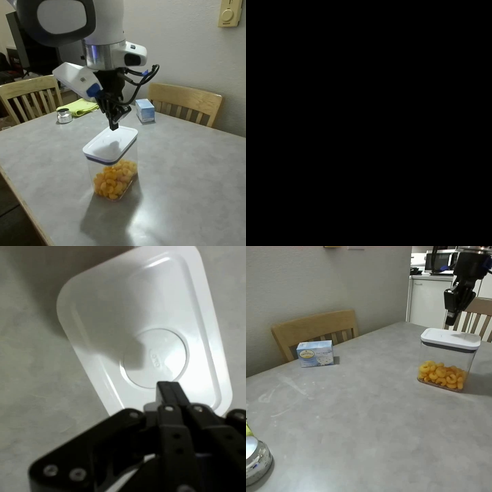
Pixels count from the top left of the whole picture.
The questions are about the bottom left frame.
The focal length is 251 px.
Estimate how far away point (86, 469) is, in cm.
8.7
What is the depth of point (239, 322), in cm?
37.4
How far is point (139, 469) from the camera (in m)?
0.09
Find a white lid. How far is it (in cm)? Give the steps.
Position in the image: (146, 323)
Edges: (77, 355), (217, 321)
Size in the image = √((217 − 77)² + (355 − 321)²) = 144 px
Real size ≈ 10.9 cm
Depth = focal length × real size ÷ size in the image = 251 × 10.9 ÷ 144 = 19.0 cm
